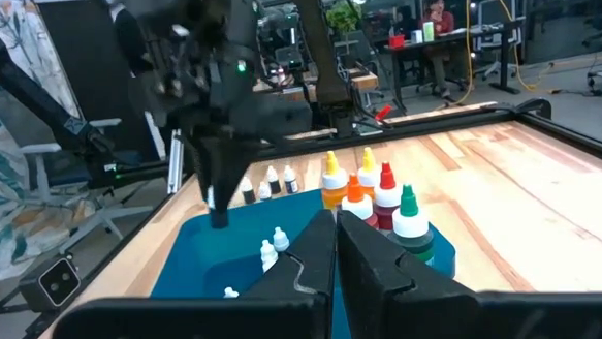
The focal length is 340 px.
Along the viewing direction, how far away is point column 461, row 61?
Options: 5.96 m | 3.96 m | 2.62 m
3.96 m
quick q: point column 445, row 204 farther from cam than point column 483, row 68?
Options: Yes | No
No
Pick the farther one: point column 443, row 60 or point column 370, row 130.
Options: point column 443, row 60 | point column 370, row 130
point column 443, row 60
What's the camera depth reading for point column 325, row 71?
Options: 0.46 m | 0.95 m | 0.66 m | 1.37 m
0.66 m
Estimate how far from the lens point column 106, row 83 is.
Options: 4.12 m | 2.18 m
2.18 m
